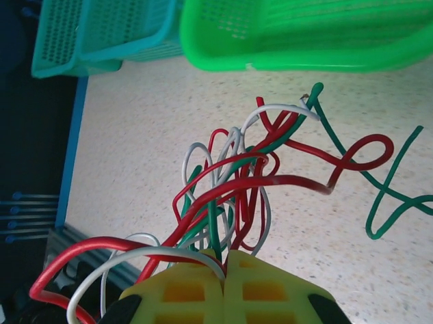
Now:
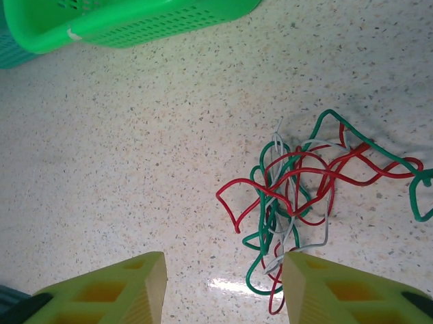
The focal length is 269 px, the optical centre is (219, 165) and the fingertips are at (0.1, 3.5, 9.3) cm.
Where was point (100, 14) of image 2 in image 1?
[284, 56]
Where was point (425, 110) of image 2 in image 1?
out of view
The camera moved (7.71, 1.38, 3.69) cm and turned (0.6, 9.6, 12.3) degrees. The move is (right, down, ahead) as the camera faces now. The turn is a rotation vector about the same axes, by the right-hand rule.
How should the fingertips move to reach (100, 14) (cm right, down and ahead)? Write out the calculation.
In image 1: (284, 56)
Lens distortion: small
Without the rotation = (284, 56) rotated by (-0.6, -9.6, -12.3) degrees = (214, 55)
Parallax in x = 214 − 100 = 114 px
Pixels from centre = 214 − 219 = -5 px
Depth = (focal length × move right − pixels from centre × move ahead) ÷ parallax = (269 × 7.71 − (-5) × 3.69) ÷ 114 = (2073.99 − (-18.45)) ÷ 114 = 2092.44 ÷ 114 = 18.4 cm
Right of the camera ≈ -8.3 cm
Down from the camera ≈ -10.6 cm
From the fingertips = (right, down, depth) − fingertips = (-8.3, -10.6, 18.4) − (0.1, 3.5, 9.3) = (-8.4, -14.1, 9.1) cm
Between the fingers? no
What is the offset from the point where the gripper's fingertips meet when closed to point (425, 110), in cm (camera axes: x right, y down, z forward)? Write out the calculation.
In image 1: out of view, so can't triangulate
Depth ≈ 16.8 cm
Right of the camera ≈ 13.1 cm
Down from the camera ≈ -3.5 cm
From the fingertips = (right, down, depth) − fingertips = (13.1, -3.5, 16.8) − (0.1, 3.5, 9.3) = (13.0, -7.0, 7.5) cm
Between the fingers? no
